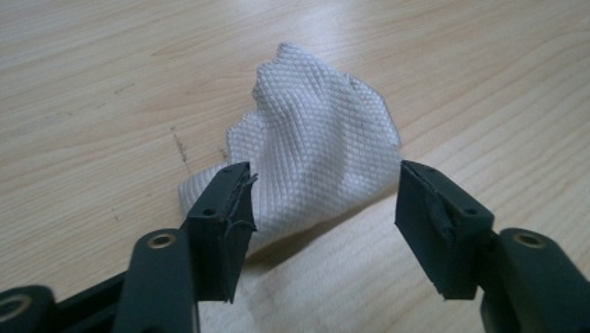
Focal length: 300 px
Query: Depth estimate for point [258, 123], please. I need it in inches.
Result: 6.2 inches
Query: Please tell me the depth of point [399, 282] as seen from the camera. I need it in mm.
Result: 133 millimeters
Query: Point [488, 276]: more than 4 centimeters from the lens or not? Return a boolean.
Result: true
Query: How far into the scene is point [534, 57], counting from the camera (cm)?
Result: 21.1 centimeters
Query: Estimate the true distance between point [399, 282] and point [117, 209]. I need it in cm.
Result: 14.4 centimeters
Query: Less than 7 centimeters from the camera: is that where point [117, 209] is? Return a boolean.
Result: false
